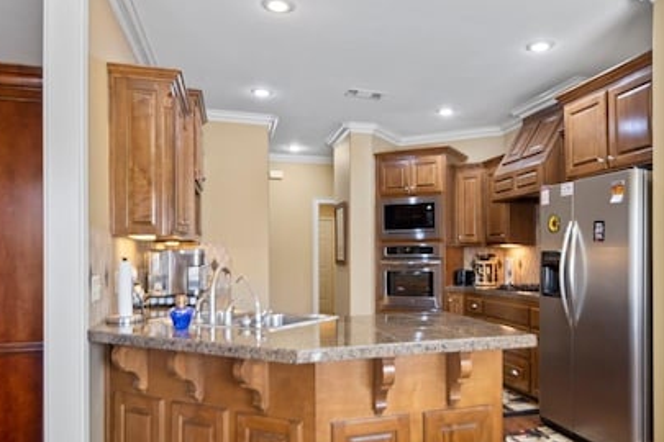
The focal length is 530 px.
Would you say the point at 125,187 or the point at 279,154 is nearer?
the point at 125,187

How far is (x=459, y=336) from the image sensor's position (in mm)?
2142

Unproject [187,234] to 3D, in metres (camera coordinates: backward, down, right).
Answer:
(-3.51, 0.09, -0.89)

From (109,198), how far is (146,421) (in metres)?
1.15

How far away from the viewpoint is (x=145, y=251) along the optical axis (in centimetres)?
417

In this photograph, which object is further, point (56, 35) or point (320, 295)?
point (320, 295)

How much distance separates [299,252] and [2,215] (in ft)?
16.9

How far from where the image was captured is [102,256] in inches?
110

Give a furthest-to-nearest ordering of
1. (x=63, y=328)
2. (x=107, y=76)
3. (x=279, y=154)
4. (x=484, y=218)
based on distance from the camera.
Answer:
(x=279, y=154) → (x=484, y=218) → (x=107, y=76) → (x=63, y=328)

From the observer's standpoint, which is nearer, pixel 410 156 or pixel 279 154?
pixel 410 156

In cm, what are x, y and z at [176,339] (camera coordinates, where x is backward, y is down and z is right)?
(-228, 50, -63)

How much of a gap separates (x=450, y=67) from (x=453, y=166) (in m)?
1.79

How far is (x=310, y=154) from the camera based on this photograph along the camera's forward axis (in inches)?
307

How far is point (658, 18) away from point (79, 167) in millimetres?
3011

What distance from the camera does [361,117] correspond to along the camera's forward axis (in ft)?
18.7

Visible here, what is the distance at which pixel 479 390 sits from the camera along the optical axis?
7.56ft

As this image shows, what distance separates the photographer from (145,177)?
3.03m

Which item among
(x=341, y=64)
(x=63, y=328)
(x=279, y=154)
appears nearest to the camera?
(x=63, y=328)

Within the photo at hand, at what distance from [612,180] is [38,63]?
4301 millimetres

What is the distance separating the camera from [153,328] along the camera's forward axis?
102 inches

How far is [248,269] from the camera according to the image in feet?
18.4

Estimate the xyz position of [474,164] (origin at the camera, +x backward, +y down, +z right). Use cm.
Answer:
(-573, -62, 157)

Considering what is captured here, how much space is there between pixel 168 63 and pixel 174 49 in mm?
289
